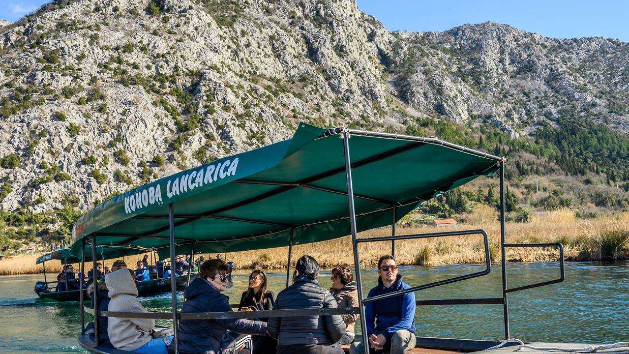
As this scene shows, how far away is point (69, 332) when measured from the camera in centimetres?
1576

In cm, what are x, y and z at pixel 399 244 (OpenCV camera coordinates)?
(505, 403, 3368)

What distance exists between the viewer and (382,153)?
5.98 meters

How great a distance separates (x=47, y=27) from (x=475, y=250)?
7319 centimetres

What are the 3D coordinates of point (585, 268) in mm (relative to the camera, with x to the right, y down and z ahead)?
(11254, 3794, 23063)

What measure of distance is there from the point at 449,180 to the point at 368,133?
3.05 m

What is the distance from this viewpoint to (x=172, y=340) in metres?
8.52

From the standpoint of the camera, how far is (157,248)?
39.5 ft

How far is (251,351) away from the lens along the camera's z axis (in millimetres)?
6988

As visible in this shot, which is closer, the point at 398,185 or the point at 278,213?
the point at 398,185

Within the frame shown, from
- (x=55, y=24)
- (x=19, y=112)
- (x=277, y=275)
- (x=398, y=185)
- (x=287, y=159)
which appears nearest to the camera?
(x=287, y=159)

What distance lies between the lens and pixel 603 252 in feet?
84.6

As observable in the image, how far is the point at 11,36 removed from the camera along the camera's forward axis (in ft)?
266

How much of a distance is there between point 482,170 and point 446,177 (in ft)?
1.49

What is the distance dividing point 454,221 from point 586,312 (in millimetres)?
50313

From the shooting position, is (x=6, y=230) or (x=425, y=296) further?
(x=6, y=230)

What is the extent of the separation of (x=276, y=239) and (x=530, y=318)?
6603 mm

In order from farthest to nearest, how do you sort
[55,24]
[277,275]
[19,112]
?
[55,24], [19,112], [277,275]

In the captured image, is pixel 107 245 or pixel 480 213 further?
pixel 480 213

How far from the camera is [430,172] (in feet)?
22.8

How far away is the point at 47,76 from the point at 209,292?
2984 inches

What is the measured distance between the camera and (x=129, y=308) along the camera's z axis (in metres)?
8.09

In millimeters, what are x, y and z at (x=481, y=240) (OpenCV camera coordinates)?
(9008, 3420, 30393)
